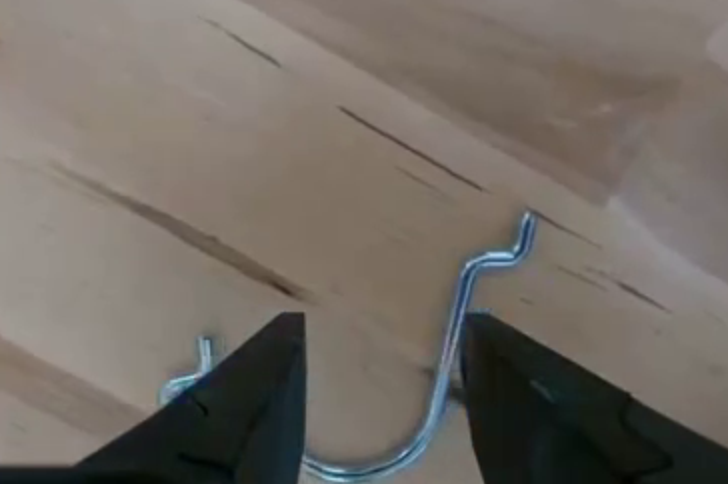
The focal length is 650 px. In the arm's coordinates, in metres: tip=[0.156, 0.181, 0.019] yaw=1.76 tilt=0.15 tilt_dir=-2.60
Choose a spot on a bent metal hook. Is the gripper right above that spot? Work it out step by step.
Bent metal hook: pixel (443, 369)
Where the gripper would land: (381, 279)
Offset right in the image: about 0.014 m
Offset up in the image: about -0.020 m
Image right, in the arm's axes = (cos(yaw), sin(yaw)) = (cos(1.76), sin(1.76)) = (-0.188, 0.982)
Image up, in the arm's axes = (-sin(yaw), cos(yaw)) = (-0.982, -0.188)
Move = offset right * image right + offset up * image up = 0.014 * (-0.188, 0.982) + (-0.020) * (-0.982, -0.188) = (0.017, 0.018) m
Target = tip + move = (0.156, 0.181) + (0.017, 0.018) = (0.173, 0.199) m
Length of the move = sqrt(0.017^2 + 0.018^2) = 0.025 m
Lined up (within 0.02 m)? 0.025 >= 0.02, so no
